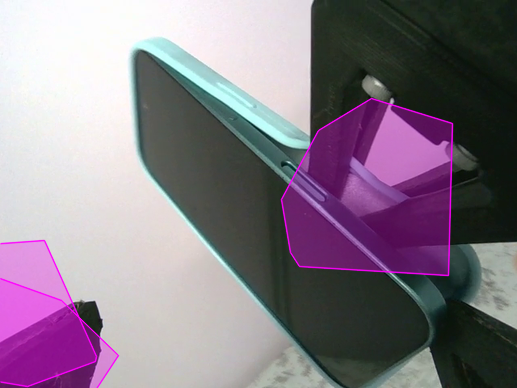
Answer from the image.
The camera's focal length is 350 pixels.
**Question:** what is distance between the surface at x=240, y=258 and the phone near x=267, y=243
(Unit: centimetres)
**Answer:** Close to 2.5 centimeters.

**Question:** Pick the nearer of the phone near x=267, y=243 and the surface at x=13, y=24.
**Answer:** The phone near x=267, y=243 is closest.

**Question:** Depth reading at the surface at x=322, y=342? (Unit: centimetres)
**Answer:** Roughly 12.8 centimeters from the viewpoint.

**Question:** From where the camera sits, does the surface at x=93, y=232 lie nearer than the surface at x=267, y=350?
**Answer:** Yes.

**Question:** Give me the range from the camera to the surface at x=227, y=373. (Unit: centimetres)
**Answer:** About 52.2 centimeters from the camera.

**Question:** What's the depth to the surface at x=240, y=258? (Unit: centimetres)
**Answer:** Somewhere near 14.6 centimeters.

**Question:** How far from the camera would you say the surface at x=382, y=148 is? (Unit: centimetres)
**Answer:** 48.6 centimeters or so.

